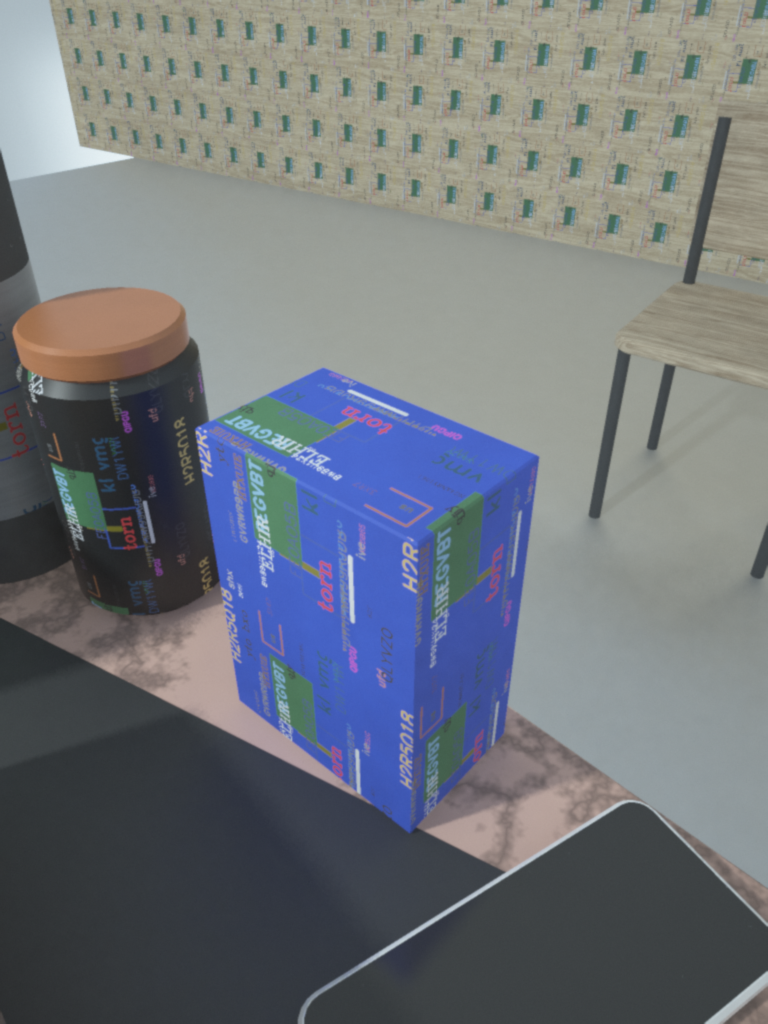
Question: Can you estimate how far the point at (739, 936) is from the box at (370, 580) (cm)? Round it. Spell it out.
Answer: Seventeen centimetres.

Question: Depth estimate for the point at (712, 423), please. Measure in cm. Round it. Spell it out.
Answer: Two hundred thirty-one centimetres.

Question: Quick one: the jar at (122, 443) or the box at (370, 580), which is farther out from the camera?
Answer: The jar.

